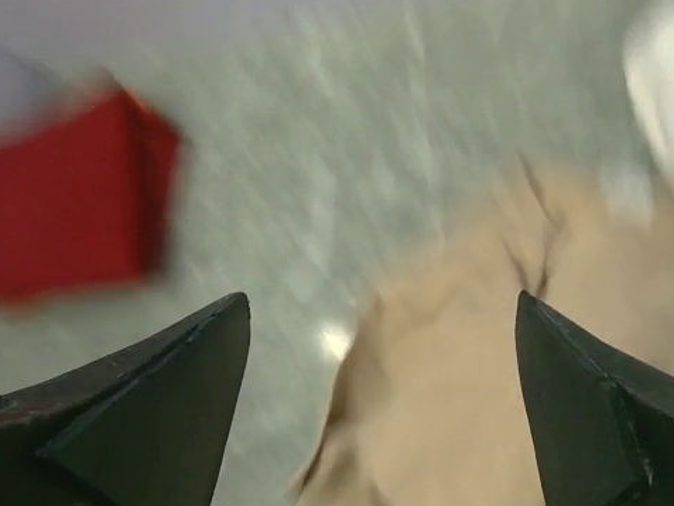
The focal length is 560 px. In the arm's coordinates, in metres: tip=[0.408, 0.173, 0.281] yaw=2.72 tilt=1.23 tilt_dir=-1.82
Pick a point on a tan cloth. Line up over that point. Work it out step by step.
Tan cloth: at (421, 478)
Spot straight below the gripper: (560, 374)
Error right in the picture ≈ -0.080 m
Error up in the picture ≈ -0.064 m
Picture right, in the arm's axes = (cos(yaw), sin(yaw)) = (cos(2.72), sin(2.72)) = (-0.912, 0.409)
Picture up, in the arm's axes = (-sin(yaw), cos(yaw)) = (-0.409, -0.912)
Move = error right × picture right + error up × picture up = -0.080 × (-0.912, 0.409) + (-0.064) × (-0.409, -0.912) = (0.099, 0.026) m
New position = tip + move = (0.408, 0.173) + (0.099, 0.026) = (0.507, 0.199) m
Distance to move = √(0.099² + 0.026²) = 0.102 m
Lined up to begin with (within 0.02 m)? 0.102 ≥ 0.02, so no
